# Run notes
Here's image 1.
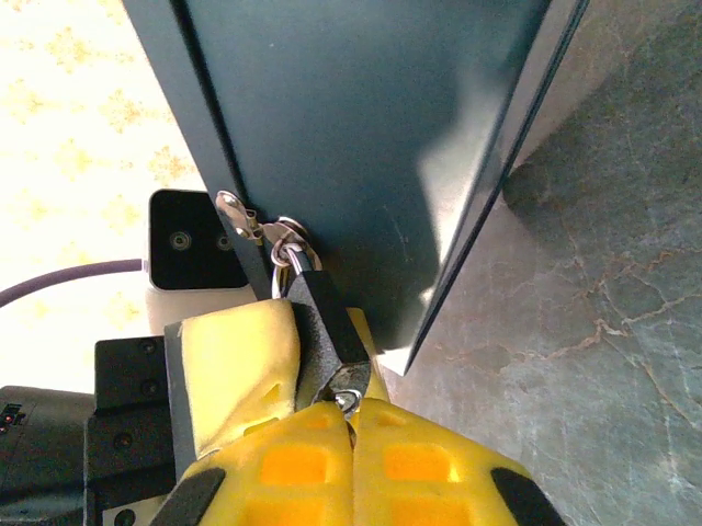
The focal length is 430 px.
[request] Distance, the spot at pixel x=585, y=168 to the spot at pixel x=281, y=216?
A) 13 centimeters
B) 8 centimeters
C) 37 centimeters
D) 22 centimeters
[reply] A)
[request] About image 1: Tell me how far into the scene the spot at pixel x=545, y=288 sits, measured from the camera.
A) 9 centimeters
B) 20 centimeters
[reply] B)
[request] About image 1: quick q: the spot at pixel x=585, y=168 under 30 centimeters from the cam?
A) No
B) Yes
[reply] B)
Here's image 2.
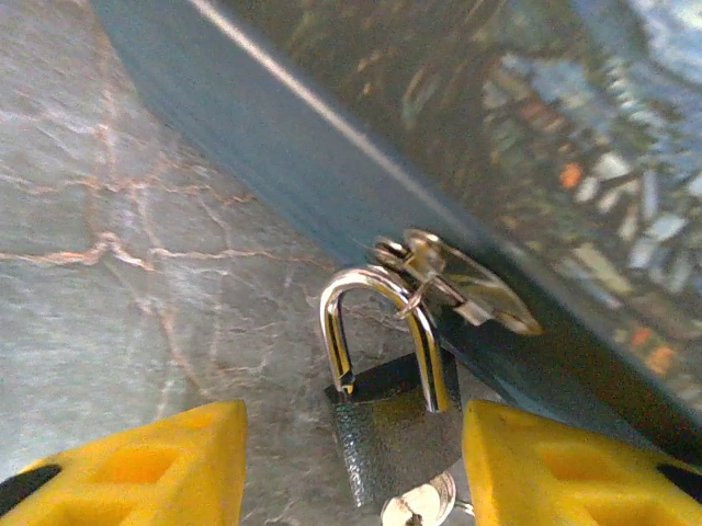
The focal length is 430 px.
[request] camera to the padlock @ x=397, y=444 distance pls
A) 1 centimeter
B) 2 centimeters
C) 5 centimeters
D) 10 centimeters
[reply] D)
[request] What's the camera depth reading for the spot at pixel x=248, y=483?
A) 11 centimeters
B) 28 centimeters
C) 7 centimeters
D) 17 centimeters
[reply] A)
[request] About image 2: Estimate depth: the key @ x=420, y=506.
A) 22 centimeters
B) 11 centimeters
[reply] B)
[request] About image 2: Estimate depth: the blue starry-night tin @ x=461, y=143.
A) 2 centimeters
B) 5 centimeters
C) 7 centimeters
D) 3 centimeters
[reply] B)
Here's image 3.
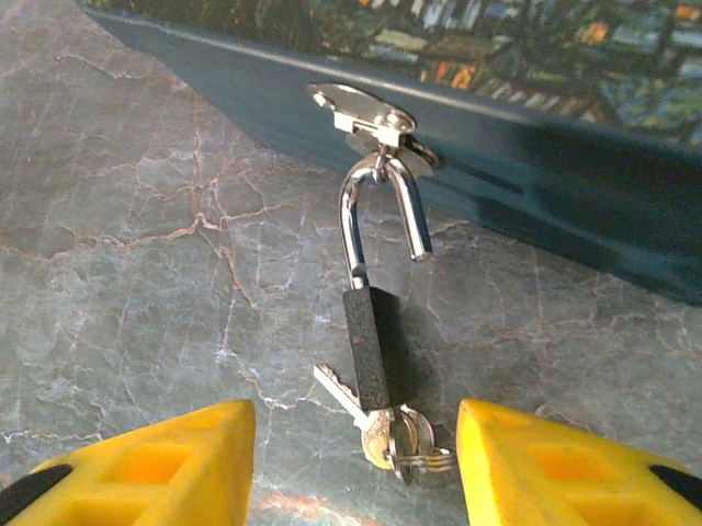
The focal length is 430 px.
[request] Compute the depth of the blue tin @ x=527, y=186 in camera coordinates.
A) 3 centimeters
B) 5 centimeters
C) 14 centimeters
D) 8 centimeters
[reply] D)
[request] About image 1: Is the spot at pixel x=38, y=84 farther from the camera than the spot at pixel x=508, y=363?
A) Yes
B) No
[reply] A)
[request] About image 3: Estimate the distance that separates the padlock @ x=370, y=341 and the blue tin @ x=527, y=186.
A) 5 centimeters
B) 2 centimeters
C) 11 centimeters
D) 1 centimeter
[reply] A)
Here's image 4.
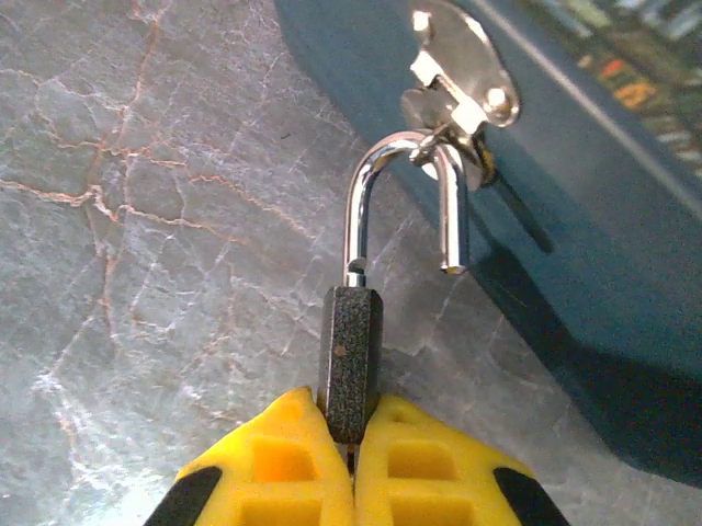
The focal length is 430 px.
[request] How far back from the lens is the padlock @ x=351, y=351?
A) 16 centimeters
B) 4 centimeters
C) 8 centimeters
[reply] C)
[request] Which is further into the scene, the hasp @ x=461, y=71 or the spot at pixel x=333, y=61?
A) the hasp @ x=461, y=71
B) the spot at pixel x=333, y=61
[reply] B)
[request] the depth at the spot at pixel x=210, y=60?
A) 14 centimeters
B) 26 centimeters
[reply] A)
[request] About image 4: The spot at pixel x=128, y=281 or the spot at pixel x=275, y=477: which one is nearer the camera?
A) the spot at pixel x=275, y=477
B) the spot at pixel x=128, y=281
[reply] A)
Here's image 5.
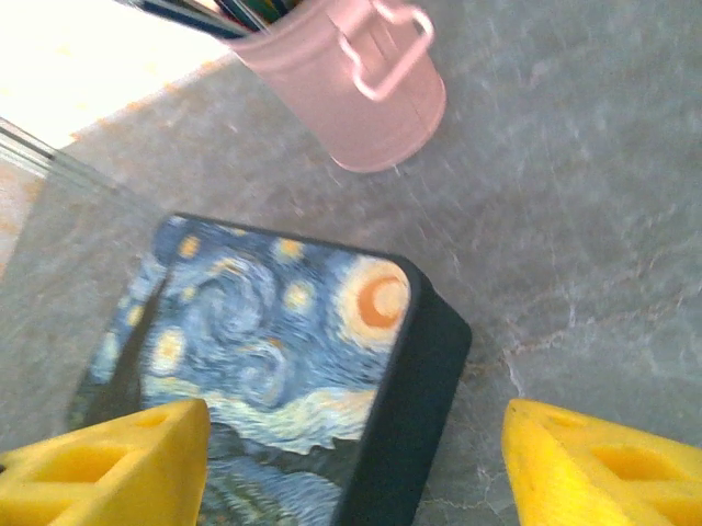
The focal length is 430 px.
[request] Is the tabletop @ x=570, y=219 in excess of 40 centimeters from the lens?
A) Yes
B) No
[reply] B)
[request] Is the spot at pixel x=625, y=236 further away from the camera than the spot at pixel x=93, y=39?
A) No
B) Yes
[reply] A)
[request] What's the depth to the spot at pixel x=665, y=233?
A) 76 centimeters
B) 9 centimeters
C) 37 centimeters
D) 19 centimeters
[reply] D)
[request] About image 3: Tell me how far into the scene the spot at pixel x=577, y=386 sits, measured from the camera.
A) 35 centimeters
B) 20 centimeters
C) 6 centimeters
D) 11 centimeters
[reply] D)
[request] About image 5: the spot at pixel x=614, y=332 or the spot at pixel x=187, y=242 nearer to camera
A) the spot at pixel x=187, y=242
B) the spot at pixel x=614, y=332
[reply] B)
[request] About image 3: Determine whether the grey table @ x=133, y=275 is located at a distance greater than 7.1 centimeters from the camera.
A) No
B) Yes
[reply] B)
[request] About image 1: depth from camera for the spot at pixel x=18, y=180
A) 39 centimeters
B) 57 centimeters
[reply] B)
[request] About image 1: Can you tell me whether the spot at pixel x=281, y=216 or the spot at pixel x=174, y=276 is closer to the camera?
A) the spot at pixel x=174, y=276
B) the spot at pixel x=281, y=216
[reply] B)
